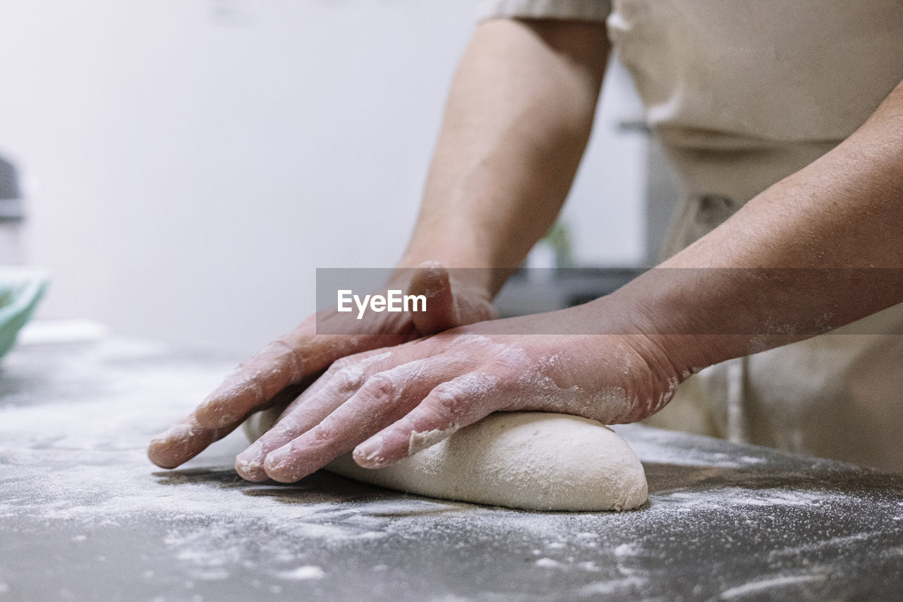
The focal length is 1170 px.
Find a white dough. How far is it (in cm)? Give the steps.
Location: (513, 464)
Edge pixels: (247, 434), (643, 472)
Size in the image = √((643 − 247)² + (472 − 434)²) = 398 px
Real size ≈ 17.5 cm
Distance = focal length × real size ÷ size in the image = 1170 × 17.5 ÷ 398 = 51.4 cm
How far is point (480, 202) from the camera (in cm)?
73.4
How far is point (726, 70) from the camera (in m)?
0.70
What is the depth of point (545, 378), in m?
0.53
